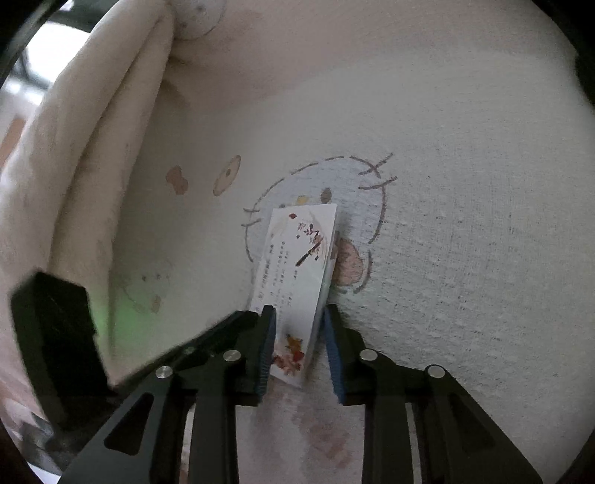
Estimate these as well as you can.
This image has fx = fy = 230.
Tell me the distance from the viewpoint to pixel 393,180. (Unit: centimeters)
12.0cm
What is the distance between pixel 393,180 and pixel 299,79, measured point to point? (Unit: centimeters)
20.6cm
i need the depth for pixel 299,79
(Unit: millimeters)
224mm
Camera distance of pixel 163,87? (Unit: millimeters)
265mm
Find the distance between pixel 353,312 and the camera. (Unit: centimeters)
11.3cm
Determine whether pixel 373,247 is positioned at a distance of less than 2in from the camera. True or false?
false
